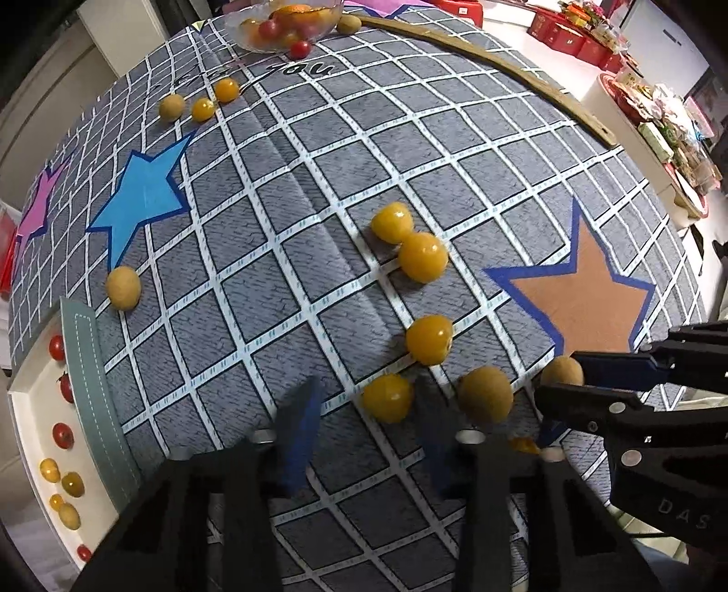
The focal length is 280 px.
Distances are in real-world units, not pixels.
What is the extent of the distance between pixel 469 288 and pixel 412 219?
0.04 meters

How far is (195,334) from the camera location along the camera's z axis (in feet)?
0.43

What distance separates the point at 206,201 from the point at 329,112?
0.10 metres

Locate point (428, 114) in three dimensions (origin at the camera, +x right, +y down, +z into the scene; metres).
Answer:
(0.043, -0.136, 0.157)

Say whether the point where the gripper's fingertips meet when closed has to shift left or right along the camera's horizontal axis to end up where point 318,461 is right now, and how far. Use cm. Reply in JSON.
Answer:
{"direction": "left", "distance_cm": 2.3}

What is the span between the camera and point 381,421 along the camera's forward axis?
12.2cm

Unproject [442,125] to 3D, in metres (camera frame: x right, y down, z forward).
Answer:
(0.051, -0.126, 0.156)

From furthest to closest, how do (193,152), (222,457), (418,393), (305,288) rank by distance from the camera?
(193,152)
(305,288)
(418,393)
(222,457)

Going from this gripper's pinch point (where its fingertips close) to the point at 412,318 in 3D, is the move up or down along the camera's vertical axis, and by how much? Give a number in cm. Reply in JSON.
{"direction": "up", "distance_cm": 3.1}

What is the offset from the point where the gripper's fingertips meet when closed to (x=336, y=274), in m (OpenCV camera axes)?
(-0.014, -0.052, 0.004)

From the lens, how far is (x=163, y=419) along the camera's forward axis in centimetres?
12.0

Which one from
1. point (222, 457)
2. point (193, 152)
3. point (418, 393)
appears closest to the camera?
point (222, 457)

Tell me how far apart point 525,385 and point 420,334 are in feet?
0.22

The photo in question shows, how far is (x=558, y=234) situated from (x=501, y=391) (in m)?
0.11

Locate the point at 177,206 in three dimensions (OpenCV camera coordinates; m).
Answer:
(-0.125, -0.069, 0.146)

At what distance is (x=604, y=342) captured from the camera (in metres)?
0.13

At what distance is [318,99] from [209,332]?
17.5 centimetres

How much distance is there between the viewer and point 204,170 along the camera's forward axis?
0.496 feet

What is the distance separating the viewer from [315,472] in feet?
0.38

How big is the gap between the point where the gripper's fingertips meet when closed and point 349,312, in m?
0.04

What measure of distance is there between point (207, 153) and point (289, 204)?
0.296ft

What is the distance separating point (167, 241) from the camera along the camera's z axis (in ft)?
0.46

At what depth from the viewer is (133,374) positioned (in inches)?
4.93

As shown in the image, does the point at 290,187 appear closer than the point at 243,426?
No

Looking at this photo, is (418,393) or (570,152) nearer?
(418,393)

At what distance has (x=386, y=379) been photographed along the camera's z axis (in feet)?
0.38

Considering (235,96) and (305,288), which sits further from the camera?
(235,96)
